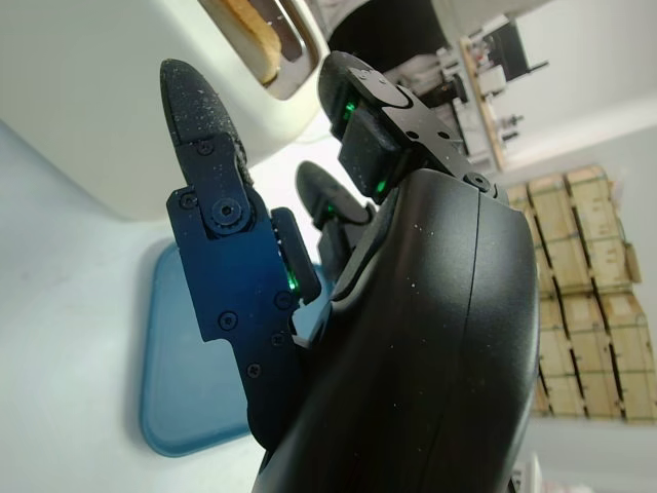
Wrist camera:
Compute the depth of the spot at (568, 464) in camera coordinates. [centimetres]
Answer:
291
Compute the depth of the spot at (542, 36) in camera coordinates. [centimetres]
Answer:
288
Compute the depth of the spot at (460, 161) in camera coordinates. [centimetres]
Answer:
9
